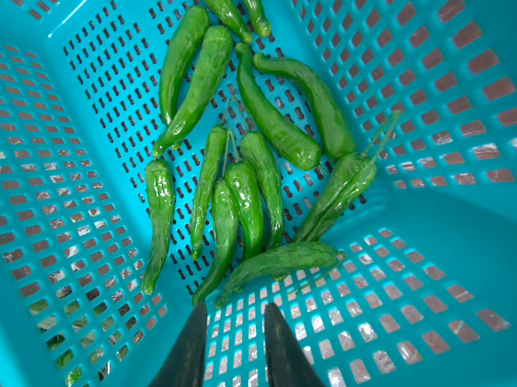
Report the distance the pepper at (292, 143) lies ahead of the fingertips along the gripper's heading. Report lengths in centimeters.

8.8 centimeters

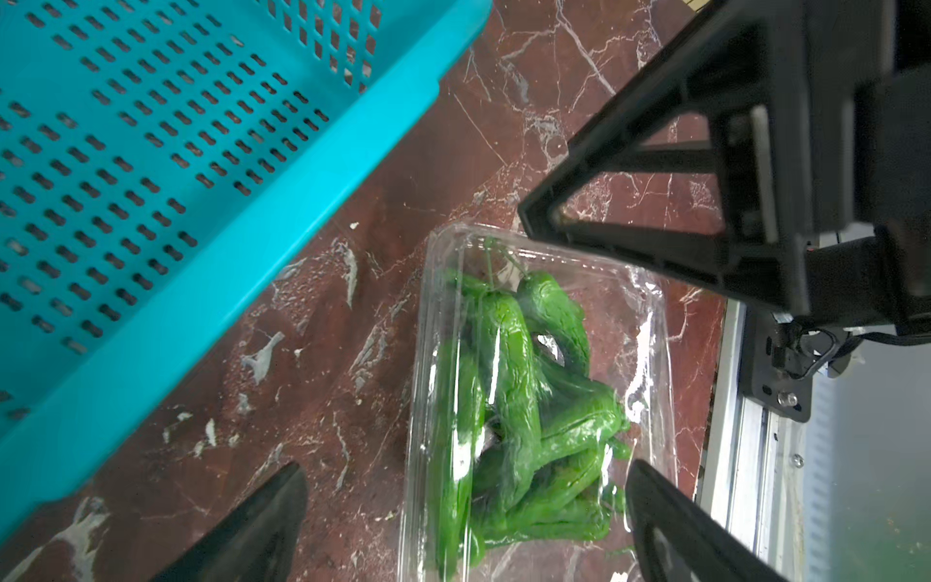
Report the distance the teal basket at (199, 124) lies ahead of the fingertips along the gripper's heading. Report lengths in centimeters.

13.7 centimeters

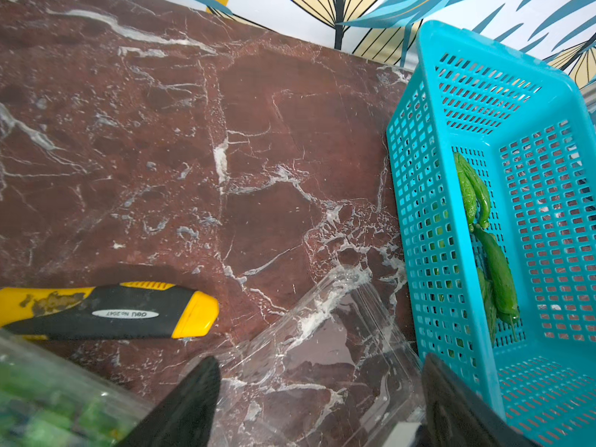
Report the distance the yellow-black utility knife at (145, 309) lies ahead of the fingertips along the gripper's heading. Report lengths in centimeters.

6.7 centimeters

